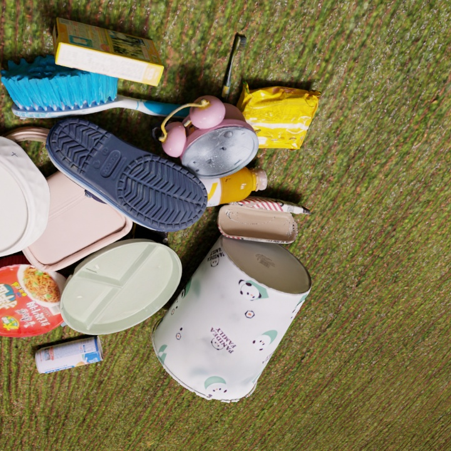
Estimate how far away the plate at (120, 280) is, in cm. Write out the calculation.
Opposite edges: (61, 316), (178, 257)
Physical size ≈ 23.2 cm
Size in pixels = sqrt((178 - 61)^2 + (316 - 257)^2) = 131 px
Focal length ≈ 570 px
Depth = focal length * physical size / size in pixels = 570 * 23.2 / 131 = 100.9 cm
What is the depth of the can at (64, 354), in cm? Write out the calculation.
Opposite edges: (35, 362), (101, 347)
Physical size ≈ 14.1 cm
Size in pixels = sqrt((101 - 35)^2 + (362 - 347)^2) = 68 px
Depth = focal length * physical size / size in pixels = 570 * 14.1 / 68 = 118.2 cm
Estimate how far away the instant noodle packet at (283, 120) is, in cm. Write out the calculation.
Opposite edges: (236, 104), (318, 104)
Physical size ≈ 12.9 cm
Size in pixels = 318 - 236 = 82 px
Depth = focal length * physical size / size in pixels = 570 * 12.9 / 82 = 89.7 cm
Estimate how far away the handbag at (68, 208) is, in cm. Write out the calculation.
Opposite edges: (8, 132), (110, 244)
Physical size ≈ 24.0 cm
Size in pixels = sqrt((110 - 8)^2 + (244 - 132)^2) = 151 px
Depth = focal length * physical size / size in pixels = 570 * 24.0 / 151 = 90.6 cm
